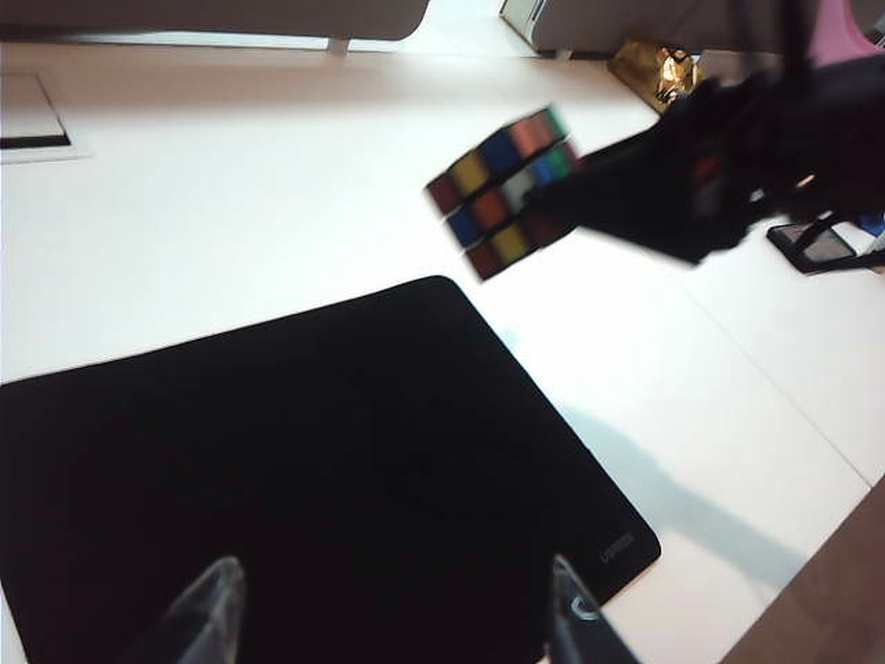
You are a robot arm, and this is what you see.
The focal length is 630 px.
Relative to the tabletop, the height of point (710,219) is 26 cm.
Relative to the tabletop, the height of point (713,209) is 27 cm.
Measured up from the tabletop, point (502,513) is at 0 cm.
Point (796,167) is 28 cm above the tabletop.
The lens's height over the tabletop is 36 cm.
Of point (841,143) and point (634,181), point (634,181) is lower.
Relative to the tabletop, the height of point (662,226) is 25 cm.
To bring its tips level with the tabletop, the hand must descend 27 cm.
